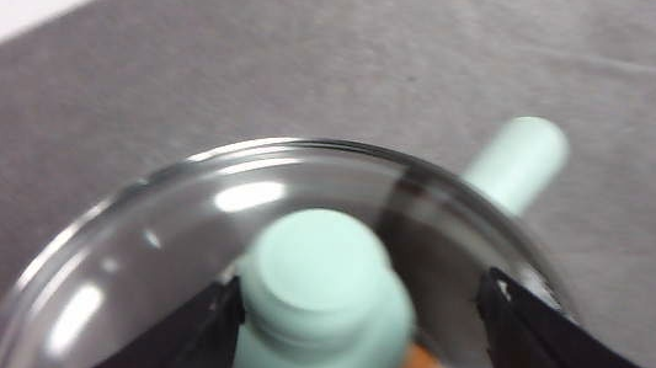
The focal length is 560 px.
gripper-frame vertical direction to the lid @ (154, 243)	Down
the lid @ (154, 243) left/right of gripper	Left
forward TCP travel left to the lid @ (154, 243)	5.7 cm
